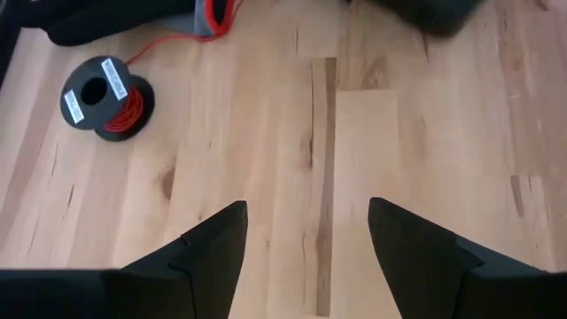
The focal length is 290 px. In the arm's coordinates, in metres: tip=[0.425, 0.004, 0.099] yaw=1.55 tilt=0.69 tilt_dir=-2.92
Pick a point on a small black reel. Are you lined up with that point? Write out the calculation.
Small black reel: pixel (101, 93)
Where the gripper would land if lowered straight down: (328, 232)
Error right in the picture ≈ -0.183 m
Error up in the picture ≈ 0.115 m
Picture right, in the arm's axes = (cos(yaw), sin(yaw)) = (cos(1.55), sin(1.55)) = (0.021, 1.000)
Picture up, in the arm's axes = (-sin(yaw), cos(yaw)) = (-1.000, 0.021)
Move = error right · picture right + error up · picture up = -0.183 · (0.021, 1.000) + 0.115 · (-1.000, 0.021) = (-0.119, -0.181) m
New position = tip + move = (0.425, 0.004) + (-0.119, -0.181) = (0.306, -0.177) m
Distance to move = √((-0.119)² + (-0.181)²) = 0.217 m
Lined up (within 0.02 m)? 0.217 ≥ 0.02, so no
